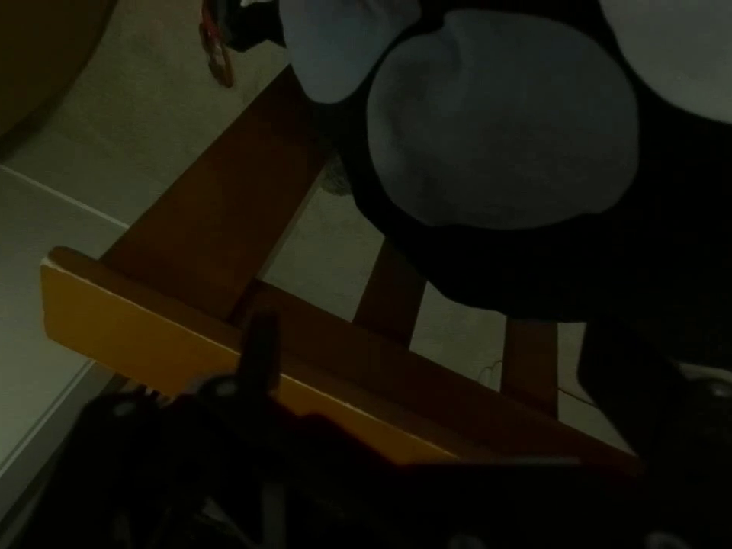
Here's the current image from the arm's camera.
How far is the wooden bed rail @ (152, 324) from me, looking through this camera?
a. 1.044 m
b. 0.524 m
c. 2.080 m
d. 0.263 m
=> d
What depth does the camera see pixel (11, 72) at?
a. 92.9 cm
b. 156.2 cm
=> a
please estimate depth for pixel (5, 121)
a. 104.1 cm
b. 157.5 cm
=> a
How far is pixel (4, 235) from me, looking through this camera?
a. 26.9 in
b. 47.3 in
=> b
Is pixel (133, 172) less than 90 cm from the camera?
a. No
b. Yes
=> a
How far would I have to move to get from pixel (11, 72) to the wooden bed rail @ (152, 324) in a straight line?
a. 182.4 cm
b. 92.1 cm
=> b
